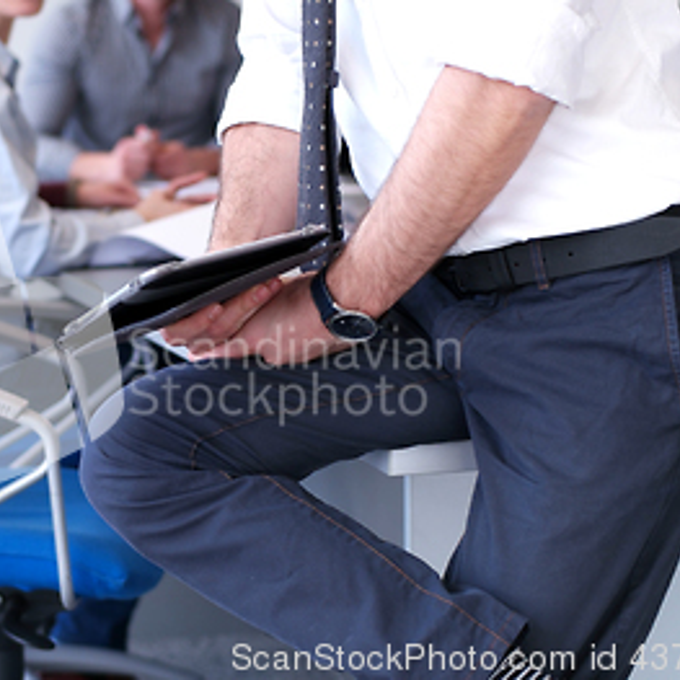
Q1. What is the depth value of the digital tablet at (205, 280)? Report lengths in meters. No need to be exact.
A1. 1.56 meters

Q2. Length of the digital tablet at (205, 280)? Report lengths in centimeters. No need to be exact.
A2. 27 centimeters

